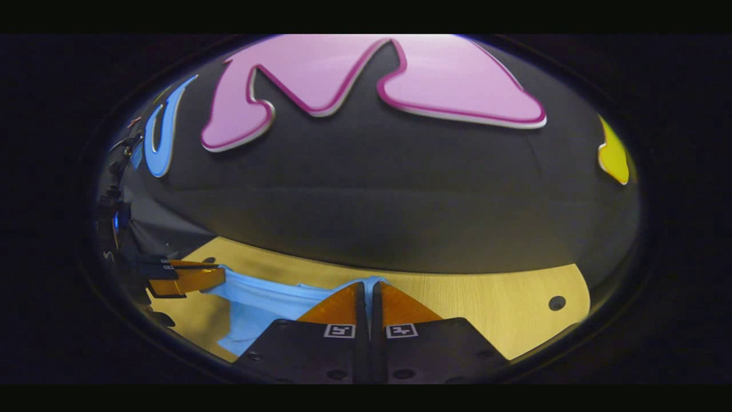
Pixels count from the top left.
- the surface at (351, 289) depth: 124 millimeters
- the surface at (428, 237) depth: 236 millimeters
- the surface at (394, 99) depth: 105 millimeters
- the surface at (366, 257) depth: 322 millimeters
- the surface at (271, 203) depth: 246 millimeters
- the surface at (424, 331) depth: 61 millimeters
